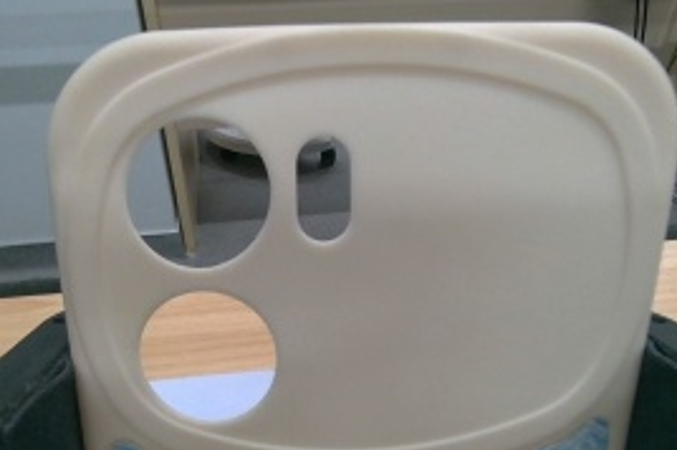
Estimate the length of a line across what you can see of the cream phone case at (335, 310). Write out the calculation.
Actual span: about 7.6 cm
Edges: (66, 310), (647, 310)
Span in pixels = 647 - 66 = 581 px
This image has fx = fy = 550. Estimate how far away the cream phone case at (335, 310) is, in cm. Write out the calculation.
Depth = focal length * actual span / span in pixels = 550 * 7.6 / 581 = 7.2 cm
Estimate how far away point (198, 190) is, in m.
1.710
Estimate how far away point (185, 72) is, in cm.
6.1
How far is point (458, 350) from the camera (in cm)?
7.1
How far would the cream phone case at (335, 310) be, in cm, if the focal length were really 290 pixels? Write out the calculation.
Depth = focal length * actual span / span in pixels = 290 * 7.6 / 581 = 3.8 cm
